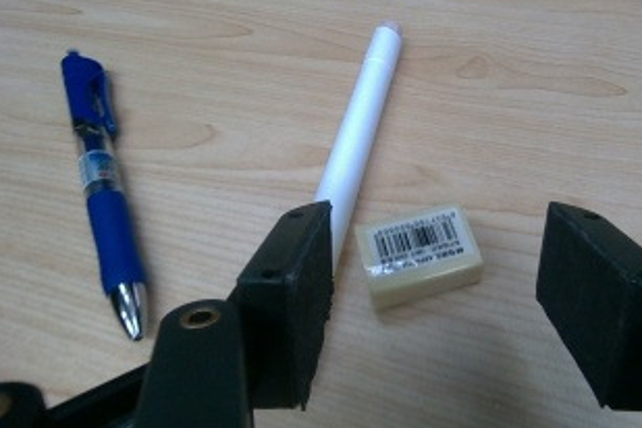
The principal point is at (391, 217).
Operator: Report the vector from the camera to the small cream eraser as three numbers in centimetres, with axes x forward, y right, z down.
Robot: [12.3, 0.9, 1.1]
